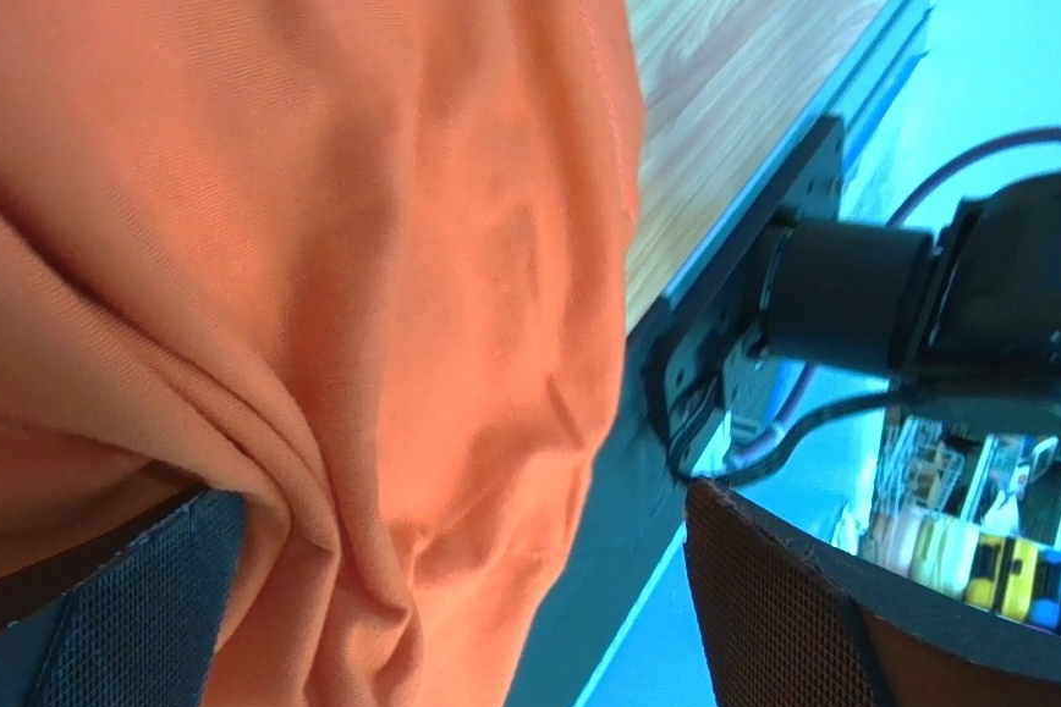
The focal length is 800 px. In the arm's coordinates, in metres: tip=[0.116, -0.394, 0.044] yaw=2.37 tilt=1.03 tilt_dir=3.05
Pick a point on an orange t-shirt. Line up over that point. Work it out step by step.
Orange t-shirt: pixel (221, 226)
Where the gripper would land: (359, 465)
Offset right in the picture ≈ -0.023 m
Offset up in the picture ≈ 0.050 m
Picture right, in the arm's axes = (cos(yaw), sin(yaw)) = (cos(2.37), sin(2.37)) = (-0.717, 0.697)
Picture up, in the arm's axes = (-sin(yaw), cos(yaw)) = (-0.697, -0.717)
Move = offset right × picture right + offset up × picture up = -0.023 × (-0.717, 0.697) + 0.050 × (-0.697, -0.717) = (-0.018, -0.052) m
Goal = tip + move = (0.116, -0.394) + (-0.018, -0.052) = (0.098, -0.446) m
Distance to move = √((-0.018)² + (-0.052)²) = 0.055 m
Lined up before moving (within 0.02 m)? 0.055 ≥ 0.02, so no
